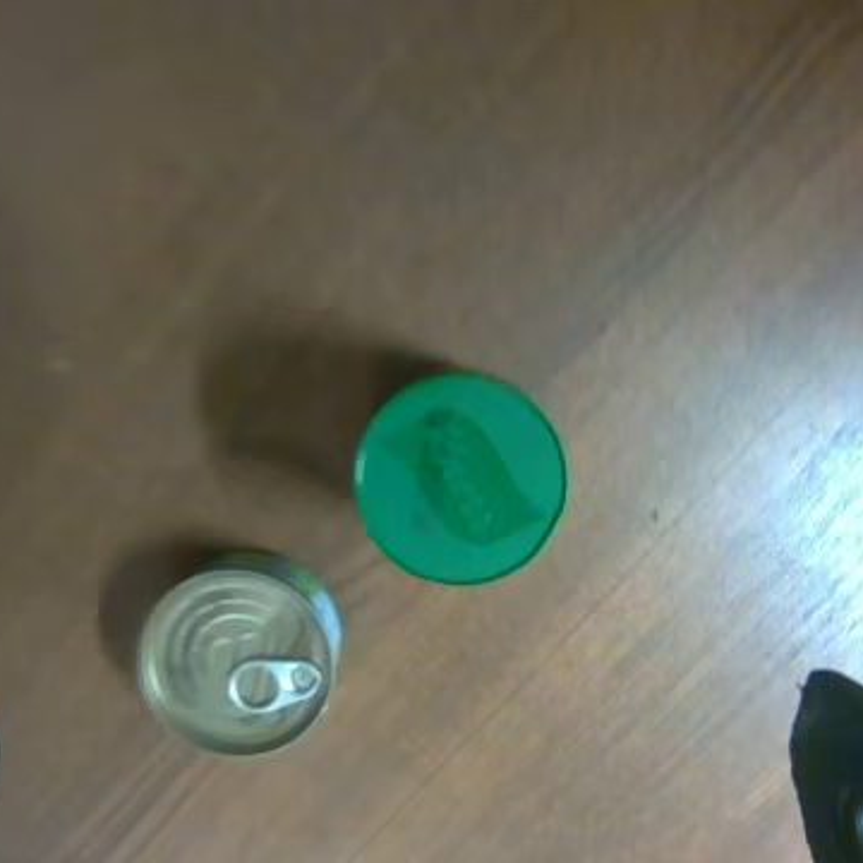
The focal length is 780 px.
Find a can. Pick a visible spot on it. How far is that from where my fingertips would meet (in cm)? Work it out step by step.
Where the fingertips would meet: pixel (396, 714), depth ≈ 9.5 cm
Can: pixel (243, 626), depth ≈ 29.8 cm
Ahead = object depth - fingertip depth = 29.8 - 9.5 = 20.3 cm
Right of the fingertips ≈ -5.9 cm
Down from the fingertips ≈ 4.1 cm
Distance = sqrt(ahead^2 + right^2 + down^2) = sqrt(20.3^2 + (-5.9)^2 + 4.1^2) = 21.5 cm
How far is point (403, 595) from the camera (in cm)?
32.9
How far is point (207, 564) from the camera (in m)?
0.327
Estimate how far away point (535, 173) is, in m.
0.309
